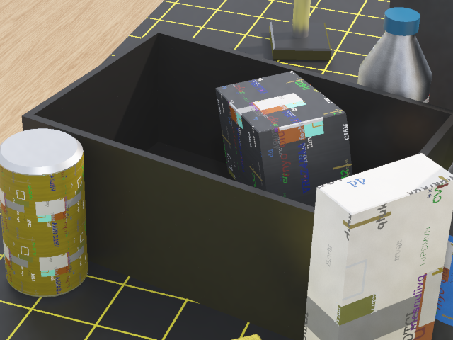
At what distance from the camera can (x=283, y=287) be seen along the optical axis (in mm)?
852

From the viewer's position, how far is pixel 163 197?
87.2 centimetres

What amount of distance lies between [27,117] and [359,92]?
281 millimetres

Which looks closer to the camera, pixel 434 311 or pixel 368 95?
pixel 434 311

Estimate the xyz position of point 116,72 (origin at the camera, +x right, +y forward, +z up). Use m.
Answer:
(-0.098, 1.006, 0.086)

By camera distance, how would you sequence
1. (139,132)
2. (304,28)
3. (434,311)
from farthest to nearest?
(304,28), (139,132), (434,311)

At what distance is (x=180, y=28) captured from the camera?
4.415ft

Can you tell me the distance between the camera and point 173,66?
1.061m

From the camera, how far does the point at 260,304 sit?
87.1 centimetres

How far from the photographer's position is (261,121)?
34.19 inches

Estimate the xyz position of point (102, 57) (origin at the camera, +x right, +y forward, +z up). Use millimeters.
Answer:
(-349, 3185, 317)

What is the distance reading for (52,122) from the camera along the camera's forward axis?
2.959ft

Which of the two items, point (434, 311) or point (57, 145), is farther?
point (57, 145)

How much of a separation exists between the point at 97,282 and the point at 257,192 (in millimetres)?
178

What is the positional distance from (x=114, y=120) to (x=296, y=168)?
228 mm

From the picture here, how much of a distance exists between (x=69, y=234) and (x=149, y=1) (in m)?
2.714

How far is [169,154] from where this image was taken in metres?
1.094

